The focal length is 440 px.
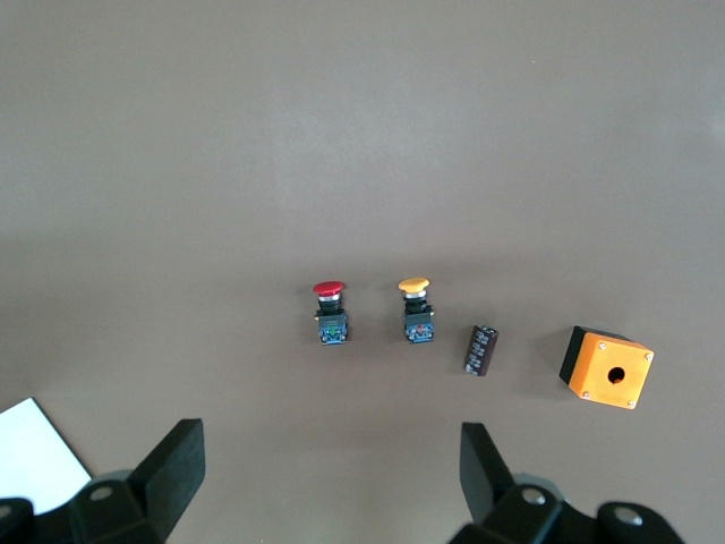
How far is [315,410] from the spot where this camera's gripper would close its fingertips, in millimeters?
474

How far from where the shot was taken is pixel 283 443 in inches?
24.59

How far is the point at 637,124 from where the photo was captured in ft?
1.762

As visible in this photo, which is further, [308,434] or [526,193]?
[308,434]

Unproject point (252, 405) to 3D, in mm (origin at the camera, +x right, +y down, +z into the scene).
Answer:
(-160, 185, 616)

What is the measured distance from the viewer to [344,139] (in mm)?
549

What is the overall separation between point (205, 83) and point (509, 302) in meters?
0.477

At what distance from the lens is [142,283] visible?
0.588 metres

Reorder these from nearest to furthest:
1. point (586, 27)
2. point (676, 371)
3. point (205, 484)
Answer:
point (586, 27) → point (676, 371) → point (205, 484)

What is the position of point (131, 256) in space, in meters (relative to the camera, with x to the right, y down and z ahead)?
(-0.312, -0.023, 0.582)

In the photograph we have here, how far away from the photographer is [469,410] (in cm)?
60.9

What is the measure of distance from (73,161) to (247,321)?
0.999 ft

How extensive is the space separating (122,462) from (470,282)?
563 mm

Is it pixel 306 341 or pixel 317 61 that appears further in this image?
pixel 306 341

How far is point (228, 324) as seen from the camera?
595mm

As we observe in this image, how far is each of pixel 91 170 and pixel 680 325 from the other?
802mm

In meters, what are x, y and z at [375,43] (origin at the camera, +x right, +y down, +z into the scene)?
(0.012, -0.279, 0.528)

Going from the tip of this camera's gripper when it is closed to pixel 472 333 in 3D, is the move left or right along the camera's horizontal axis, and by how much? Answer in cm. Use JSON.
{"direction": "right", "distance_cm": 15.5}

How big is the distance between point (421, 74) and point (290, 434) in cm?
51.2

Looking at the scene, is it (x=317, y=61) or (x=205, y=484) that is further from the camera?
(x=205, y=484)

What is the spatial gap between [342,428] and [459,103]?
1.511ft

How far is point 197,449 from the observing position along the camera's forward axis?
14.4 centimetres

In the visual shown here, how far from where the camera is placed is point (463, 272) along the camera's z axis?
0.575m

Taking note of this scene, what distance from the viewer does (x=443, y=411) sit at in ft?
2.003

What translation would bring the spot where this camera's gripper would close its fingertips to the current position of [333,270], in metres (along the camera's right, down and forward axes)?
(-0.031, -0.064, 0.415)

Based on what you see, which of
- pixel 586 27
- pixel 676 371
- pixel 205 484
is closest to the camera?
pixel 586 27

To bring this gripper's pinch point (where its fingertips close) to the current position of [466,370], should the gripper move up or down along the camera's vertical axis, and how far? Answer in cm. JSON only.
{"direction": "down", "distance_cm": 6.8}
